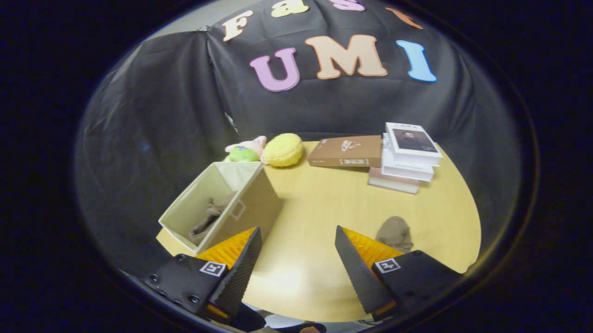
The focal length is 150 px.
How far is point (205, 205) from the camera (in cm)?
40.2
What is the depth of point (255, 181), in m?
0.33
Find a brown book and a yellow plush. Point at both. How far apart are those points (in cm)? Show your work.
Brown book: pixel (349, 151), depth ≈ 51.4 cm
Yellow plush: pixel (283, 151), depth ≈ 56.6 cm
Offset in the image plane ≈ 23.7 cm
Depth offset = 56.6 − 51.4 = 5.2 cm
Total distance = √(offset in the image plane² + depth offset²) = √(23.7² + 5.2²) = 24.3 cm
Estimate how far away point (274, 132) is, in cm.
103.0
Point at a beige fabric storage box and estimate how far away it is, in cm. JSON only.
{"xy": [252, 211], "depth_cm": 31.2}
